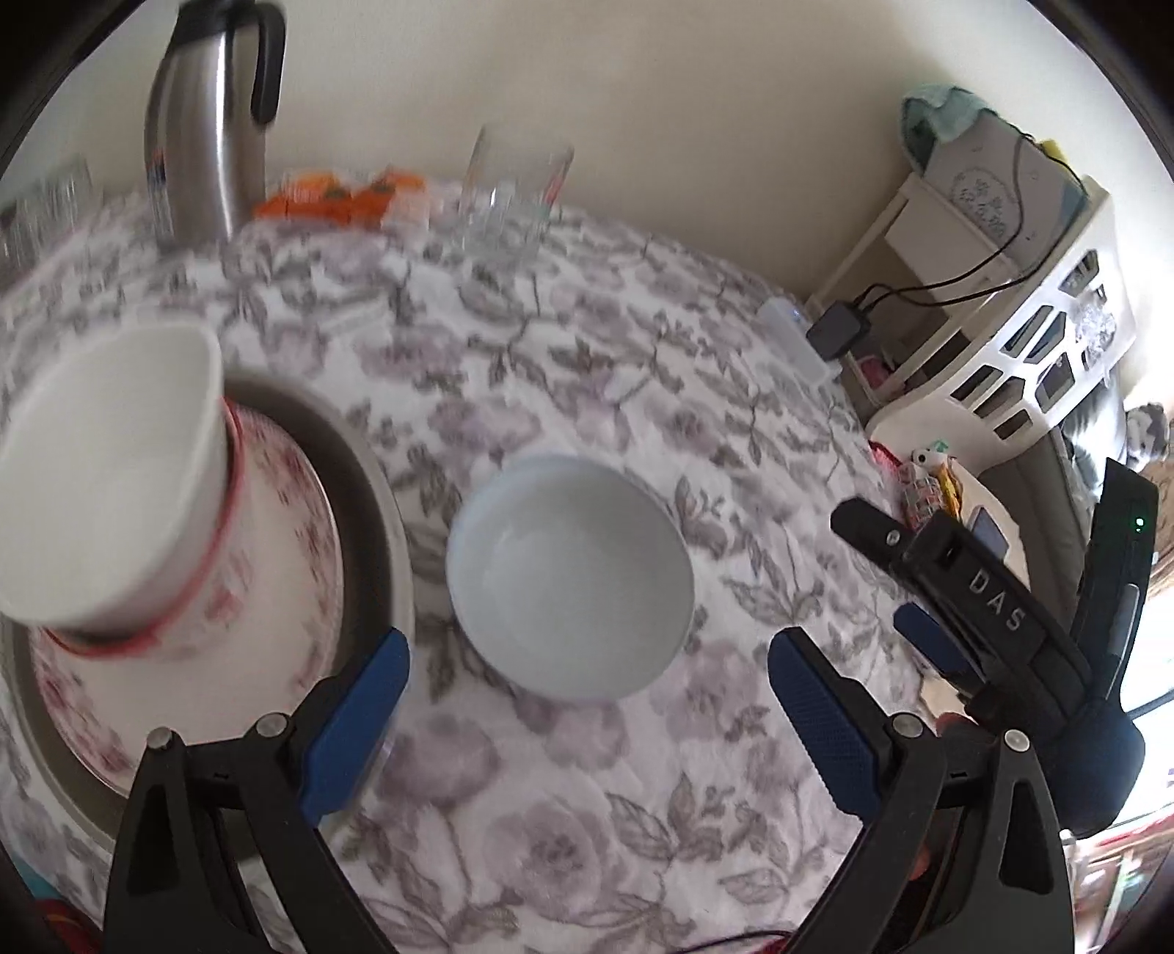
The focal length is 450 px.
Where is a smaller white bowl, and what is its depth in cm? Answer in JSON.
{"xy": [569, 568], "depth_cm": 23.0}
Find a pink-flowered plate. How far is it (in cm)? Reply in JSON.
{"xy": [283, 607], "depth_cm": 15.2}
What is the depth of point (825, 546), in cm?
33.3
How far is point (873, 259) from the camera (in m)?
0.49
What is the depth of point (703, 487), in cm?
31.2
